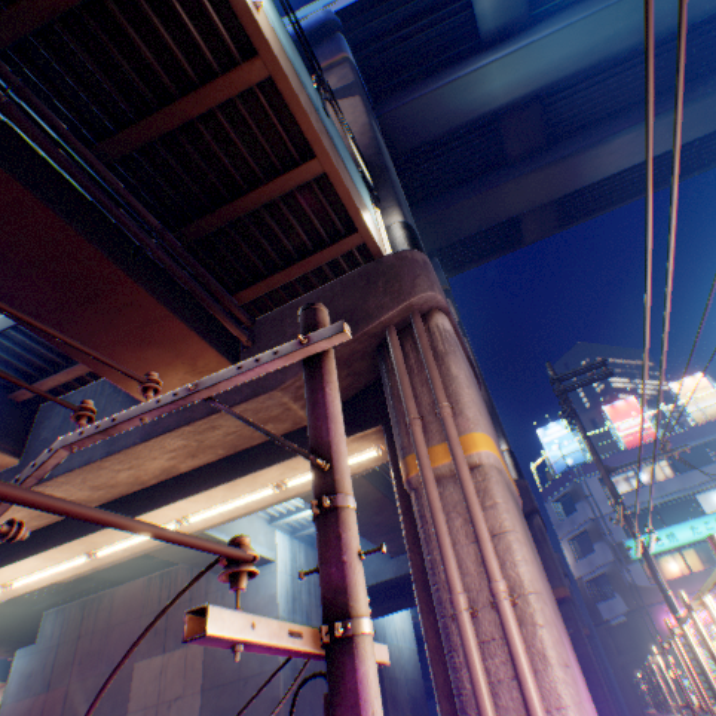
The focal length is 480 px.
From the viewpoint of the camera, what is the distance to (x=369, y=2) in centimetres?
1974

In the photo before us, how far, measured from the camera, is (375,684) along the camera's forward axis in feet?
6.48

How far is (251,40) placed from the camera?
658 centimetres

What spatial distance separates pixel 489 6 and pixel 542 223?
1384 cm

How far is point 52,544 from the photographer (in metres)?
11.4

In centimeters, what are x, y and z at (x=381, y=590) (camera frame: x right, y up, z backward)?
(112, -1004, -2135)

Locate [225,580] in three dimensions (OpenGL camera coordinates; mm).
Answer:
(-488, -829, -1896)

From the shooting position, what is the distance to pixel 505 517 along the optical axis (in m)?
6.79

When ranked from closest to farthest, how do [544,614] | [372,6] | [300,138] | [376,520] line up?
[544,614]
[300,138]
[376,520]
[372,6]

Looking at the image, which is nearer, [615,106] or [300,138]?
[300,138]

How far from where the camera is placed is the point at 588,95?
2401 cm

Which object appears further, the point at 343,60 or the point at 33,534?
the point at 343,60

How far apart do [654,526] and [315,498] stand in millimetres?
39178

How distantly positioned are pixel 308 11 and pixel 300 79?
57.2 feet

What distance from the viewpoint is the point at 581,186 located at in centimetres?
2666

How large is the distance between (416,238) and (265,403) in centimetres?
504

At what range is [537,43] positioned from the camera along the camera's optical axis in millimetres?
20335

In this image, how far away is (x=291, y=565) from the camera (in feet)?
64.1

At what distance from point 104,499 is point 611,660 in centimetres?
3522

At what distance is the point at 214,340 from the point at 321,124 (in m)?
4.50

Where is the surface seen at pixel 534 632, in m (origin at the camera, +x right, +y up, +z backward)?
(2.20, -3.36, -5.92)

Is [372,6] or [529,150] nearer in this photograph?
[372,6]

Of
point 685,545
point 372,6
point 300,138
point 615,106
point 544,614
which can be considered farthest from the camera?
point 685,545
